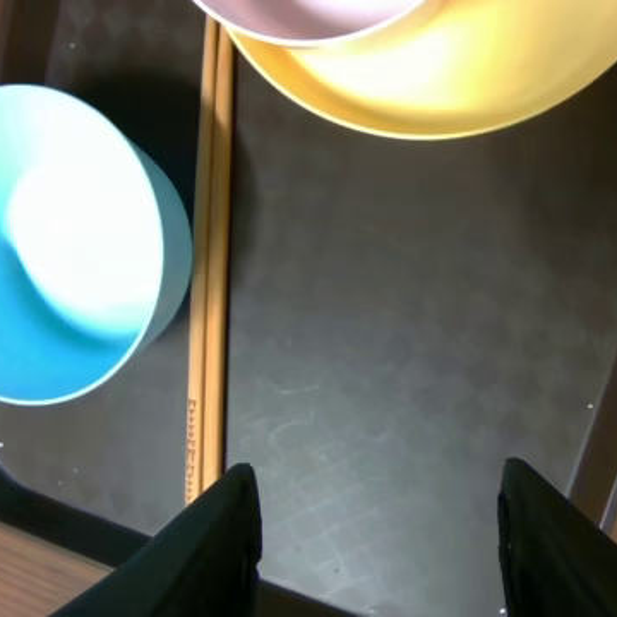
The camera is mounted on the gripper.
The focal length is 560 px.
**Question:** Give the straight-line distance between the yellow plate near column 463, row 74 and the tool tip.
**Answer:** About 0.179 m

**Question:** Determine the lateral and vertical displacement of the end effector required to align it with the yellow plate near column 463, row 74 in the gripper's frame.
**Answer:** Right: 0.036 m; up: 0.063 m

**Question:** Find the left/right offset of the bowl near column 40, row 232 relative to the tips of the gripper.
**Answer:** Left: 0.153 m

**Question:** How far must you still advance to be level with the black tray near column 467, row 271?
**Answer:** About 0.140 m

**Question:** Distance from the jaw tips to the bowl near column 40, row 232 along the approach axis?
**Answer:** About 0.173 m

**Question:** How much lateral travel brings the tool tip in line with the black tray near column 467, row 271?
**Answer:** Right: 0.039 m

